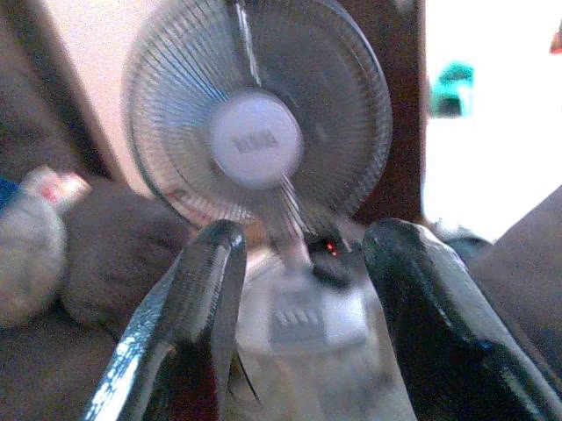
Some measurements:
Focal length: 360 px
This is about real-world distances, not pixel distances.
The vector from pixel <234, 293> to pixel <434, 274> has a length of 4.4 cm.
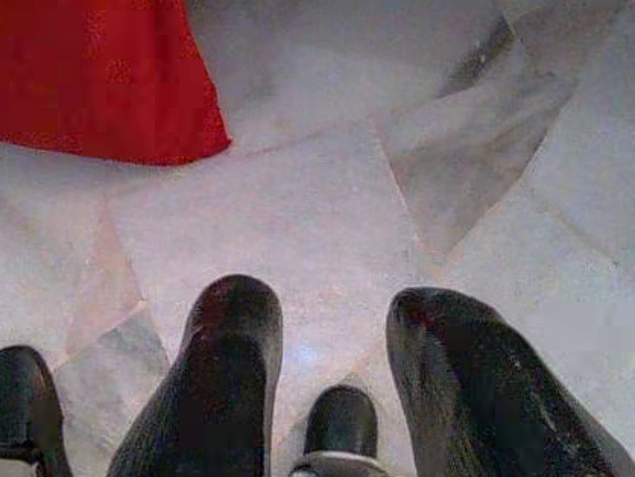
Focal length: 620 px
The vector from pixel <84, 75> to pixel <388, 255> has a length of 34.2 cm.
